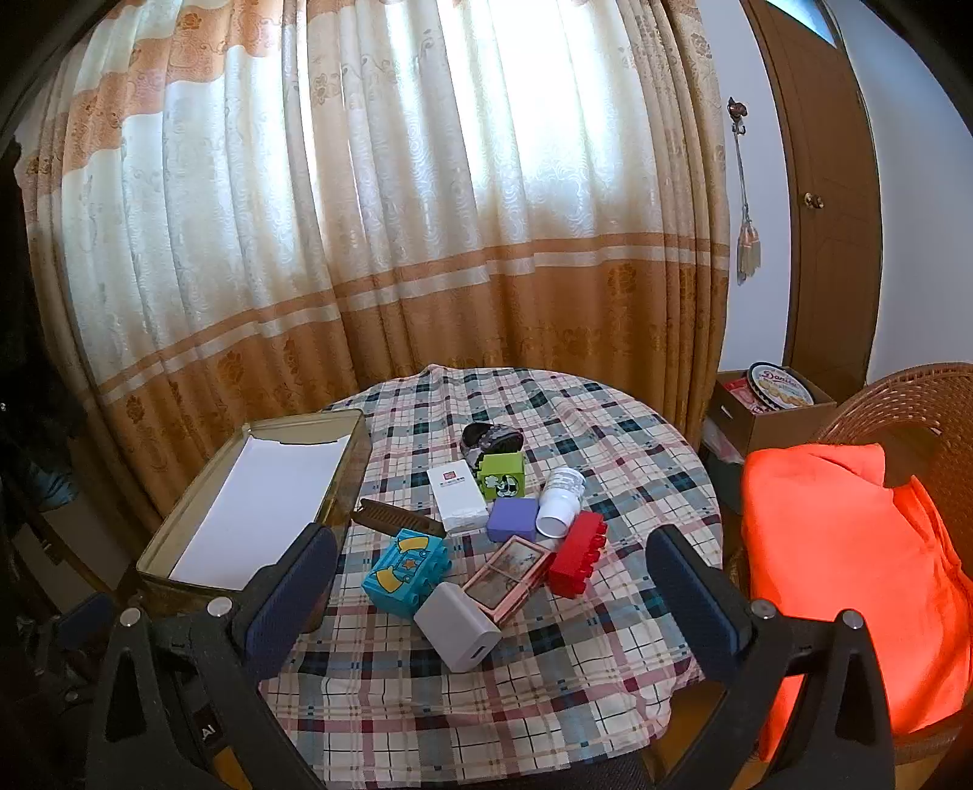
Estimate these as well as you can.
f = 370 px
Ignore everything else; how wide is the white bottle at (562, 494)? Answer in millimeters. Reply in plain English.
It measures about 35 mm.
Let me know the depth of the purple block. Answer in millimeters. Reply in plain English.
That's 303 mm.
